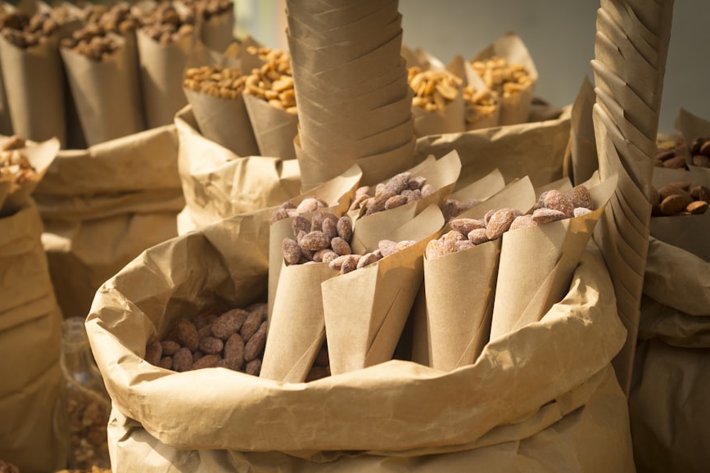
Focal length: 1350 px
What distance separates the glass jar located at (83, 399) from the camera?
The glass jar located at (83, 399) sits about 1.262 metres away.
